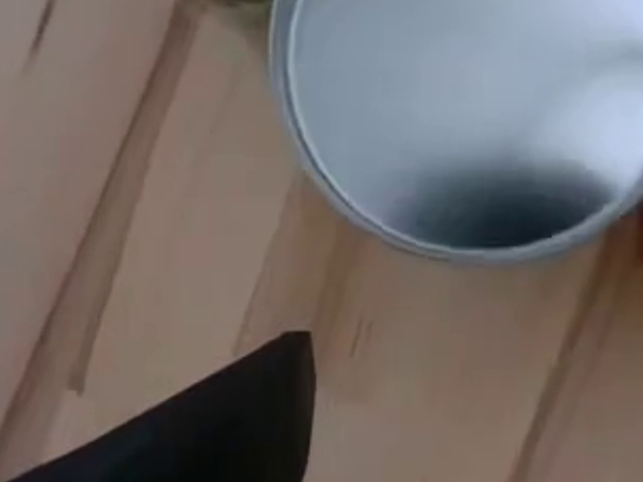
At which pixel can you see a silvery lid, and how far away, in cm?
(489,56), 12.5 cm

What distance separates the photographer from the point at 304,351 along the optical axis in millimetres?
102

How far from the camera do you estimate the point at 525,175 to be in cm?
12.3

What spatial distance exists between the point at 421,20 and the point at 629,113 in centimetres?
4.2

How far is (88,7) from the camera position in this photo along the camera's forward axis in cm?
21.5

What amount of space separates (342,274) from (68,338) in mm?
83

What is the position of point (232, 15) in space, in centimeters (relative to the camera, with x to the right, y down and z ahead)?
(-2.4, -6.4, 20.5)

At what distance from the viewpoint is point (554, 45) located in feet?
0.40

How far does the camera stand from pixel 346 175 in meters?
0.13

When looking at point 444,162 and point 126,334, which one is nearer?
point 444,162

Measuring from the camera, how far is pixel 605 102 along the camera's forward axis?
0.12m

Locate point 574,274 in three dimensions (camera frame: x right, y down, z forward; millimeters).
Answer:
(72, 10, 188)

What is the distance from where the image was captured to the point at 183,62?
20.9 centimetres

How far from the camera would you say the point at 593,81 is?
0.396 ft

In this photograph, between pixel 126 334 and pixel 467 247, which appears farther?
pixel 126 334

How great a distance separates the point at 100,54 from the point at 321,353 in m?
0.11

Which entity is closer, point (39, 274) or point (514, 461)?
point (514, 461)
